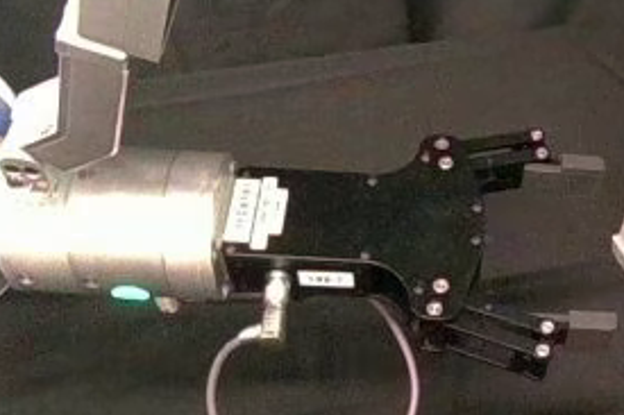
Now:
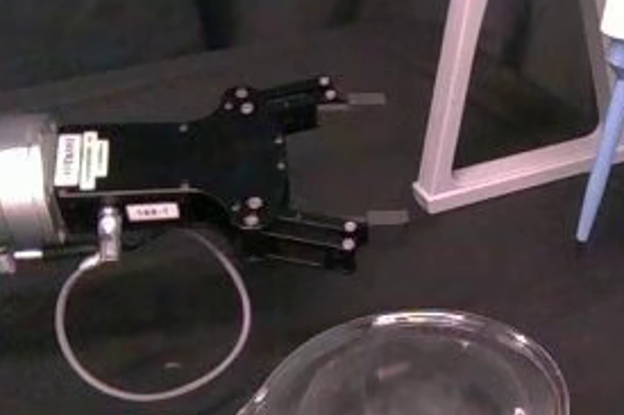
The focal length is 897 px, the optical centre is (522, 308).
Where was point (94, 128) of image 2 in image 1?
[274, 173]
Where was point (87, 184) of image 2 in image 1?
[258, 243]
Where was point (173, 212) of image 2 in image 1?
[348, 281]
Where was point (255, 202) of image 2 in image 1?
[441, 286]
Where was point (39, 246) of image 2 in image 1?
[201, 299]
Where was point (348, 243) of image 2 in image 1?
[542, 349]
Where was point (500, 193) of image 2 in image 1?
out of view
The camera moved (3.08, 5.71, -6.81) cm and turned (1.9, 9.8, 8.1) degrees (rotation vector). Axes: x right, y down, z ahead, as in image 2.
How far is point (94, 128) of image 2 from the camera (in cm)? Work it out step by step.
Same point in image 1: (274, 173)
Lens distortion: small
With the camera's turn undone = (274, 173) rotated by (-1.9, -9.8, -8.1) degrees = (85, 245)
Shift in y = 245 - 128 = 117 px
Pixels from centre = 245 - 308 = -63 px
Depth = (focal length * move down - pixels from centre * move ahead) / shift = (897 * 5.71 - (-63) * (-6.81)) / 117 = (5121.87 - 429.03) / 117 = 4692.84 / 117 = 40.1 cm
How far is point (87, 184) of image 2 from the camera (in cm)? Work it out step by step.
Same point in image 1: (258, 243)
Lens distortion: small
With the camera's turn undone = (258, 243) rotated by (-1.9, -9.8, -8.1) degrees = (77, 321)
Shift in y = 321 - 184 = 137 px
Pixels from centre = 321 - 308 = 13 px
Depth = (focal length * move down - pixels from centre * move ahead) / shift = (897 * 5.71 - 13 * (-6.81)) / 137 = (5121.87 - (-88.53)) / 137 = 5210.4 / 137 = 38.0 cm
